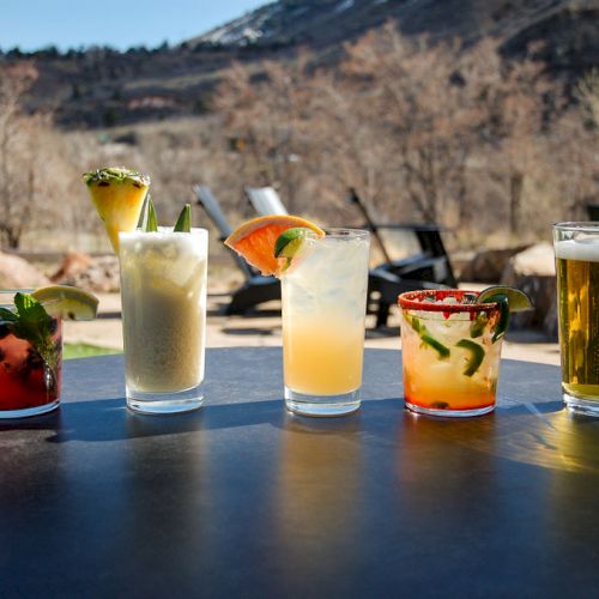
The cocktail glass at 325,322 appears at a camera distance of 42.6 inches.
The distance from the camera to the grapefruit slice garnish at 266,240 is 42.6 inches.
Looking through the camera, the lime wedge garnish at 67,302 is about 42.8 inches away.
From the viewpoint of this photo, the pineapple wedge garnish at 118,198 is 42.0 inches away.
